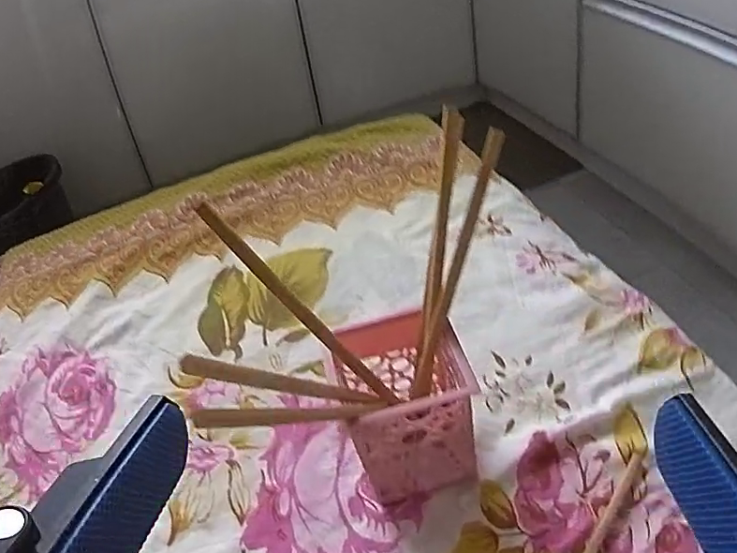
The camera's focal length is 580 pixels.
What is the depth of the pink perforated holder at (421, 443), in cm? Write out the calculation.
True size ≈ 6.8 cm
Edges: (352, 419), (478, 385)
Size in the image = √((478 - 352)² + (419 - 385)²) = 131 px
Depth = focal length · true size / size in the image = 580 · 6.8 / 131 = 30.1 cm
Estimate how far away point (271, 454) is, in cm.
38.9
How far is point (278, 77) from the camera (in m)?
1.161
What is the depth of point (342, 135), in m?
0.729
